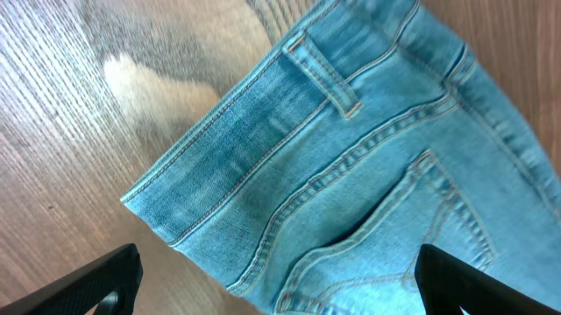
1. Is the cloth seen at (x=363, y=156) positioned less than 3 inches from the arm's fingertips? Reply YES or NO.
NO
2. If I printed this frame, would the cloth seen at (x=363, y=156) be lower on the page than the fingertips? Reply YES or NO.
NO
